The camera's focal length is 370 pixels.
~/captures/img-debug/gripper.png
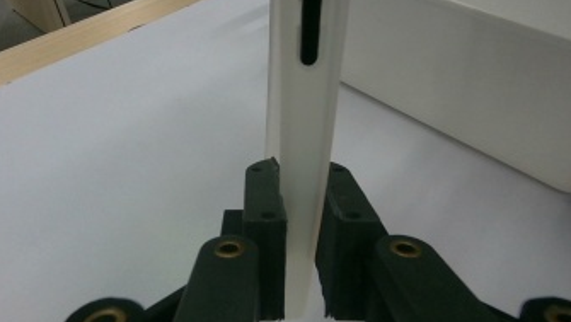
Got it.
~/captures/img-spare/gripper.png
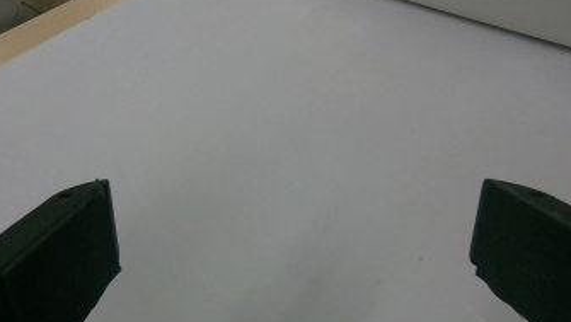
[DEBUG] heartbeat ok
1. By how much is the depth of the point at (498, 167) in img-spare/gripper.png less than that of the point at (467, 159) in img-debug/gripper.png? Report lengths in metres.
0.040 m
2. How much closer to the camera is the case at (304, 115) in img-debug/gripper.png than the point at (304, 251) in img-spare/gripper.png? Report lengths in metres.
0.122 m
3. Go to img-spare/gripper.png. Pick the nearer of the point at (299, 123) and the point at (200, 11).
the point at (299, 123)
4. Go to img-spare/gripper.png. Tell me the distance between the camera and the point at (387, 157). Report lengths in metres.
approx. 0.238 m
